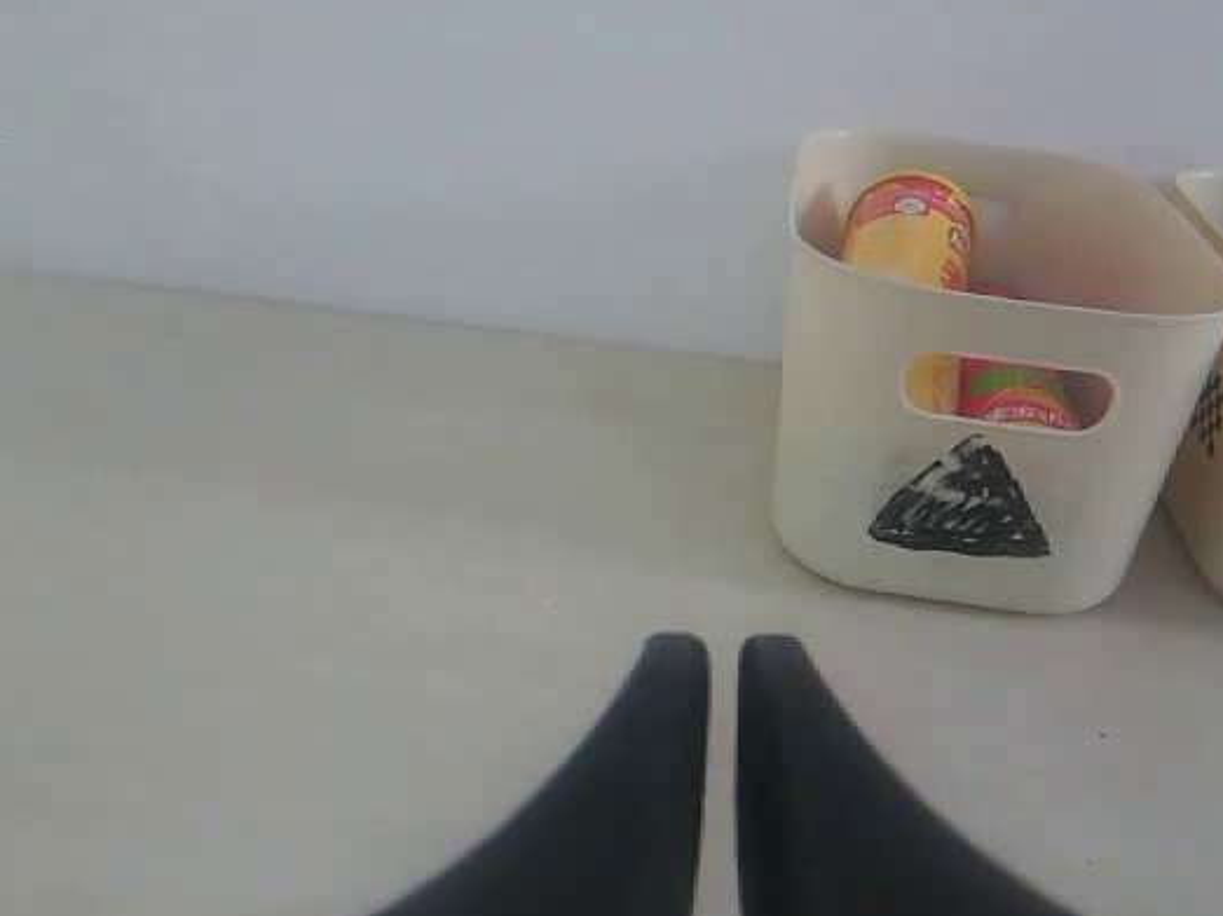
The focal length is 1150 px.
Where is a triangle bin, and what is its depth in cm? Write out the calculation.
Location: (825, 479)
Edge pixels: (784, 349), (1193, 404)
Size in pixels = √((1193 − 784)² + (404 − 349)²) = 413 px
True size ≈ 15.3 cm
Distance = focal length × true size / size in pixels = 1150 × 15.3 / 413 = 42.6 cm
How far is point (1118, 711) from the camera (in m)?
0.436
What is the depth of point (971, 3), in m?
0.587
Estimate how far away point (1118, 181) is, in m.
0.588
